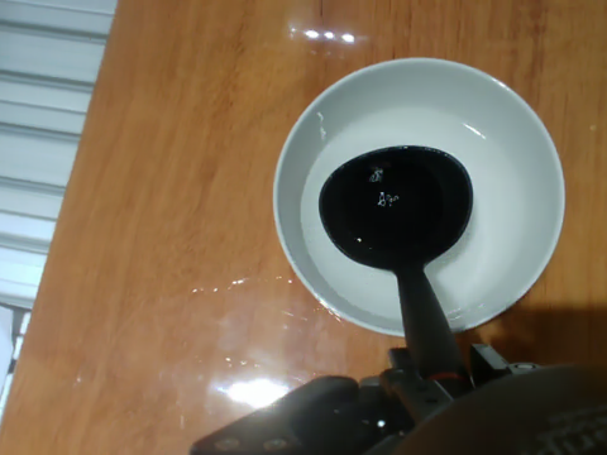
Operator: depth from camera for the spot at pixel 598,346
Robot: 39.6 centimeters
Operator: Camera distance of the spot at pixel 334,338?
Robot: 41.7 centimeters
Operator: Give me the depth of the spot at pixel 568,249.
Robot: 41.3 centimeters
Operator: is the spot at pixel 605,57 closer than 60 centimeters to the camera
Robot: Yes
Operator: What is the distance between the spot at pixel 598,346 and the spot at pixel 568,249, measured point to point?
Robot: 7.2 centimeters
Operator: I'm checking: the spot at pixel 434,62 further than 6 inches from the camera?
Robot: Yes
